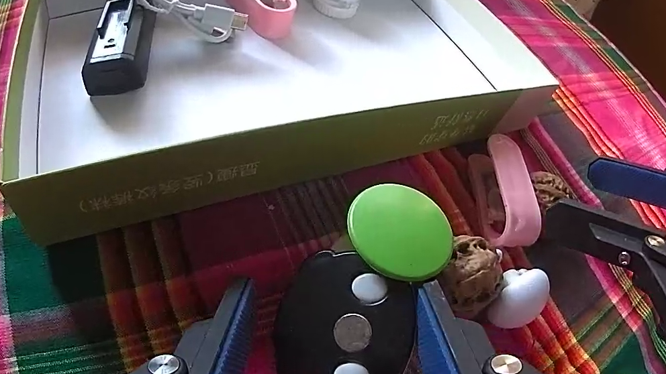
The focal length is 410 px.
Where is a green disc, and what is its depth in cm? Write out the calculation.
Position in the image: (399, 232)
Endpoints: (360, 193), (440, 272)
Size in the image = √((440 − 360)² + (272 − 193)²) = 112 px
True size ≈ 3.3 cm
Distance from the camera = focal length × true size / size in the image = 410 × 3.3 / 112 = 12.1 cm
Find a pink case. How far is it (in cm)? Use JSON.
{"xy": [513, 198], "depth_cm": 15.2}
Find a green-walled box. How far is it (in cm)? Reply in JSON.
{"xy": [264, 161], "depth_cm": 13.4}
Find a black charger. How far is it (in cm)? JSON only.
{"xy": [120, 47], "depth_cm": 14.7}
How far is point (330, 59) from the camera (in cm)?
20.5
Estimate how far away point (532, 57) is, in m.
0.198
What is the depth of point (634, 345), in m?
0.146
